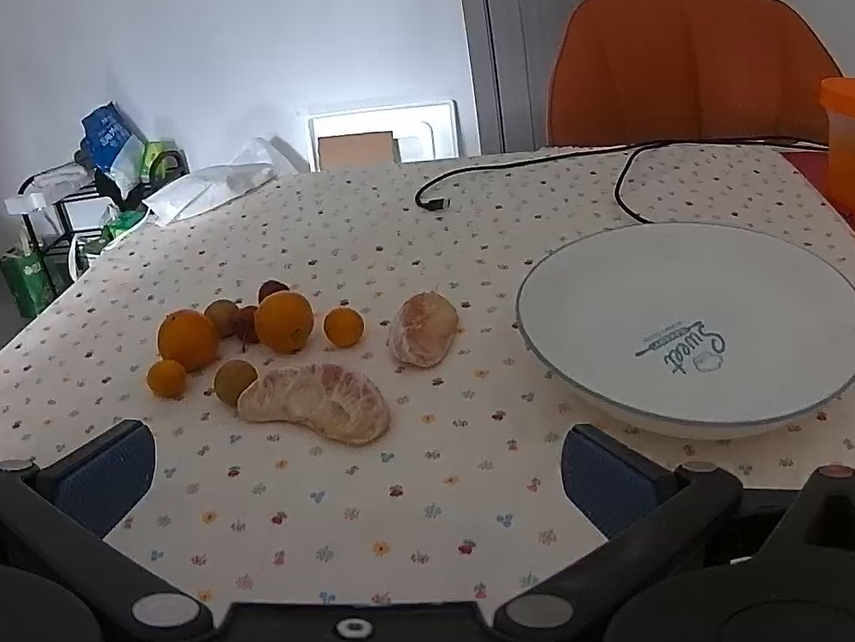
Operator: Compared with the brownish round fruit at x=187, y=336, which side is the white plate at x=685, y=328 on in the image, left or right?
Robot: right
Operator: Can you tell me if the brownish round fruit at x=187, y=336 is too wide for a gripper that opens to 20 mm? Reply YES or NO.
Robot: YES
